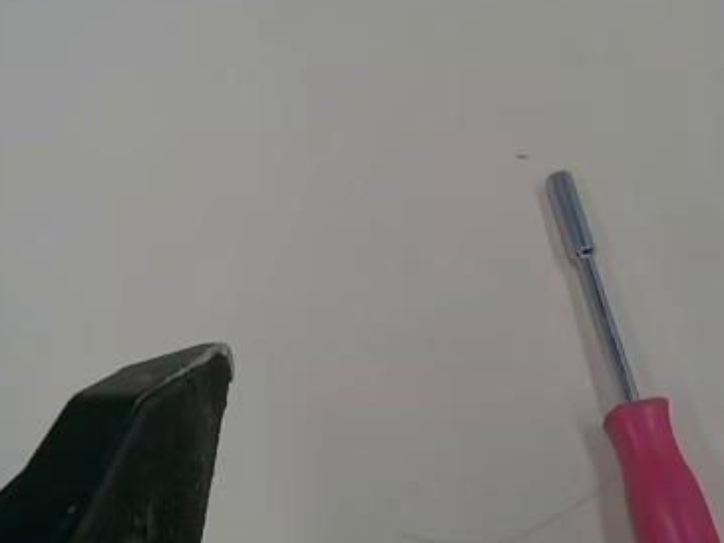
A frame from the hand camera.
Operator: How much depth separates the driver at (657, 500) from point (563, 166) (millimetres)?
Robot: 75
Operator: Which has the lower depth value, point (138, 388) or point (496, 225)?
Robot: point (138, 388)
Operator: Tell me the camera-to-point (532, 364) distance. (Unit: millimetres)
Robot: 246
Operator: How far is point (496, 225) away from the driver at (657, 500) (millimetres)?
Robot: 107
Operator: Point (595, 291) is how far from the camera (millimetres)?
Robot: 255
